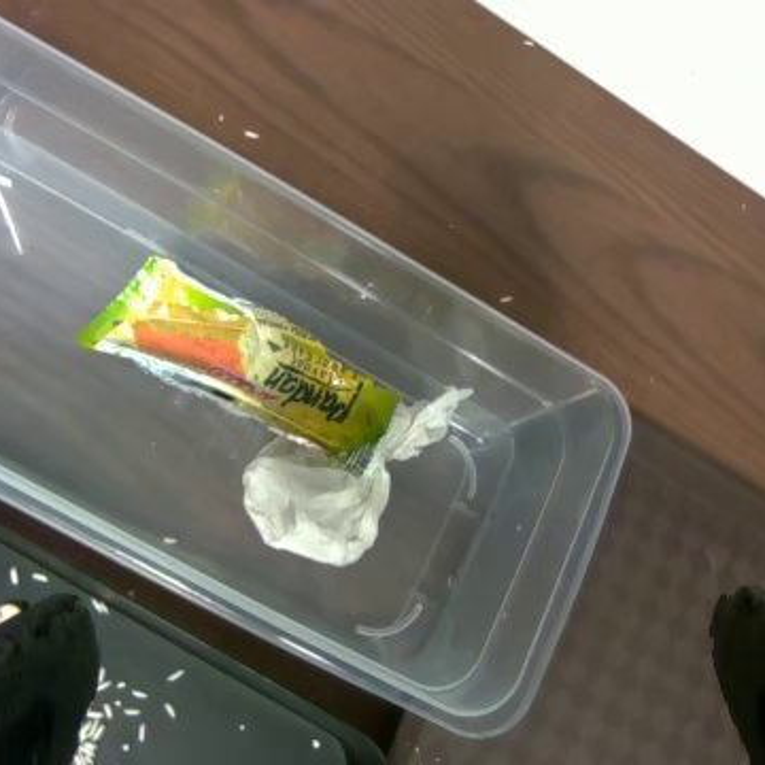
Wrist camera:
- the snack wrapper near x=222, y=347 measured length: 5.3 in
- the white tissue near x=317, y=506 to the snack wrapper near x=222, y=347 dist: 3.2 in
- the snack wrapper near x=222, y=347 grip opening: 1.7 in
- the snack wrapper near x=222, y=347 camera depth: 11.8 in
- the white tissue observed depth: 11.2 in
